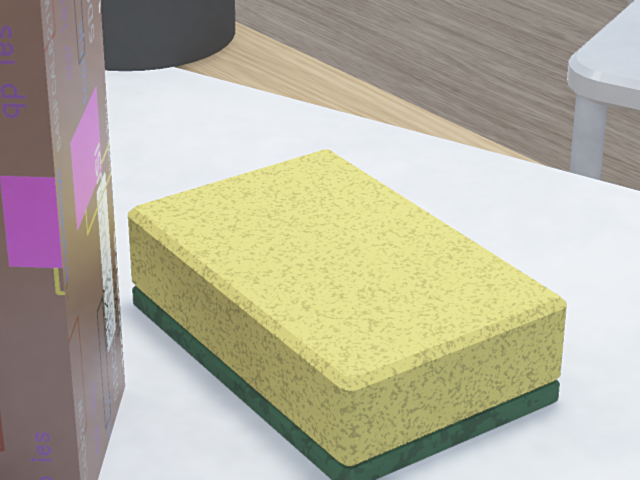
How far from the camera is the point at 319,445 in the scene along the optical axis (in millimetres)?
384

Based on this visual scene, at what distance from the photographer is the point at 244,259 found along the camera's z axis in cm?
41.1

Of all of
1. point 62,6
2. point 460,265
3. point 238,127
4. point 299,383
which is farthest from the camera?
point 238,127

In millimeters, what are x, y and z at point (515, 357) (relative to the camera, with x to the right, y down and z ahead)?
(47, 28, 392)

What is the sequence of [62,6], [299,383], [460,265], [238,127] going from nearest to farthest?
[62,6] → [299,383] → [460,265] → [238,127]

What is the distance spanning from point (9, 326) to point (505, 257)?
0.178 metres

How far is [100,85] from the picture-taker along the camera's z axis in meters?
0.368

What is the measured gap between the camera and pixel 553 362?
401 millimetres

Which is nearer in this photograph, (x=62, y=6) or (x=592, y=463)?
(x=62, y=6)

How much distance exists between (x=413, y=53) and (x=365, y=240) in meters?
2.239

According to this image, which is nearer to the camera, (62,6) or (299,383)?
(62,6)

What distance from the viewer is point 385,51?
8.668ft

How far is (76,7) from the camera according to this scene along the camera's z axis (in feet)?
1.112

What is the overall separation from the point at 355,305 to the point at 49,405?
0.081 meters

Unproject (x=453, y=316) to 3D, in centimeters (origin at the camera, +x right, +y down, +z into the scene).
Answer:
(3.2, 1.8, 38.8)

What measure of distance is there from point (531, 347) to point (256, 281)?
0.068m

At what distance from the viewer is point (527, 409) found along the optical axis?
1.323 feet

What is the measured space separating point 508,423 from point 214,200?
10.0 cm

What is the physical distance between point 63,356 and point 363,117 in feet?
0.775

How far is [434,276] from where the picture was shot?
40.4 cm

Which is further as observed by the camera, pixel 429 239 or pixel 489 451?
pixel 429 239

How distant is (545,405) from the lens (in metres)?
0.407

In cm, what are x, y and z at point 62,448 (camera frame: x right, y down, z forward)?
(-5.6, 4.5, 35.6)
